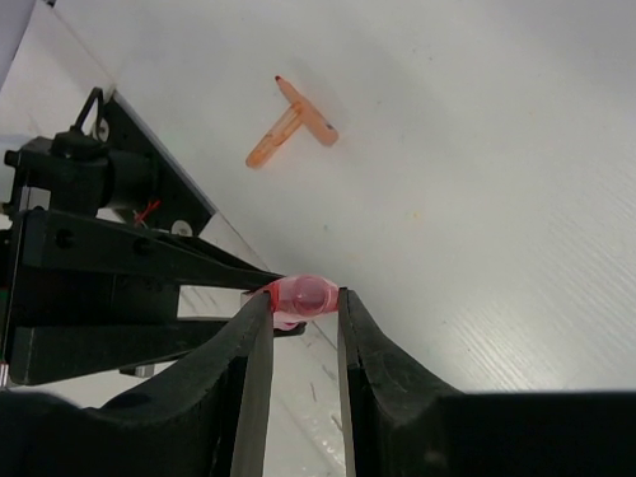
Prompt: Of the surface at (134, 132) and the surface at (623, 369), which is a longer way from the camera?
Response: the surface at (134, 132)

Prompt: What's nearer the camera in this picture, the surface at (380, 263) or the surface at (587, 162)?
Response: the surface at (587, 162)

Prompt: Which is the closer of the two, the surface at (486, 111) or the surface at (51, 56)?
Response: the surface at (486, 111)

